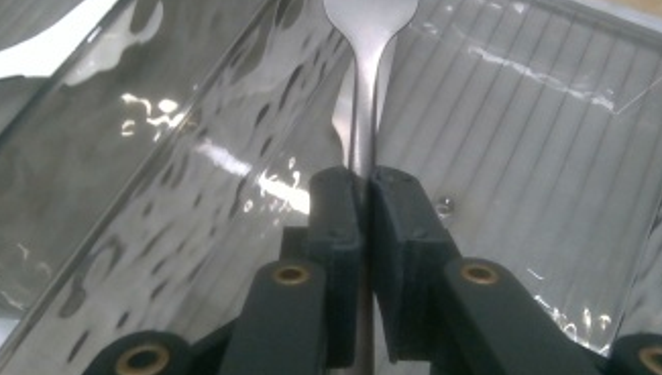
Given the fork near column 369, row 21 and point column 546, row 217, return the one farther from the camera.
Point column 546, row 217, I'd say.
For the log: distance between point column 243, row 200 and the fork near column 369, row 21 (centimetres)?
roughly 11.1 cm
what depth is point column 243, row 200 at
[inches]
Estimated at 7.2 in.
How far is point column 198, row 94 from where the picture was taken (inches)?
4.8 in or so.
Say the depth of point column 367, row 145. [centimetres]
It's roughly 9.1 cm from the lens.
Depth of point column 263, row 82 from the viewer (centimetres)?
Roughly 15.0 cm.
